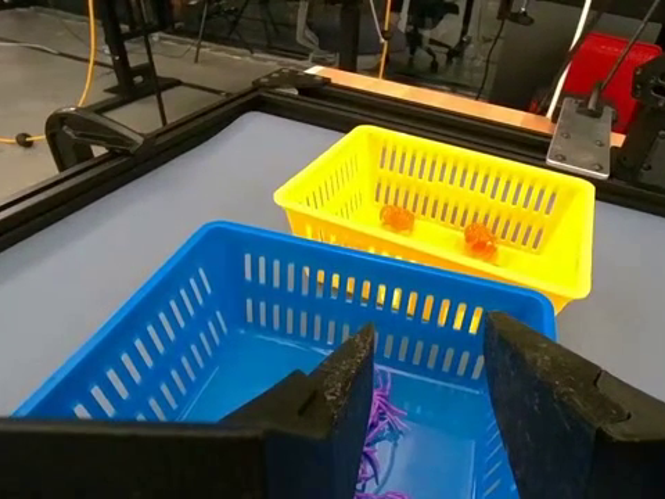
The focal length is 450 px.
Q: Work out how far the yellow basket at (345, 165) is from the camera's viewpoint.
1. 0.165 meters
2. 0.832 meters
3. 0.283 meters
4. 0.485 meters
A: 3.
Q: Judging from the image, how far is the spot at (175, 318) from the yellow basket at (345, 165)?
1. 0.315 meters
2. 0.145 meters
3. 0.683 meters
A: 2.
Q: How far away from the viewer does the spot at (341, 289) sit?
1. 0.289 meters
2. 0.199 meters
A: 2.
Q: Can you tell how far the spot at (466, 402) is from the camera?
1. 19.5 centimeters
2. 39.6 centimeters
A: 1.
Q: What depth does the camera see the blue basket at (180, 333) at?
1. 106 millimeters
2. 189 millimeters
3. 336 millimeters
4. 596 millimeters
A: 2.
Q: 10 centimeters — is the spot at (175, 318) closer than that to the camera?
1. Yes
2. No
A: 2.
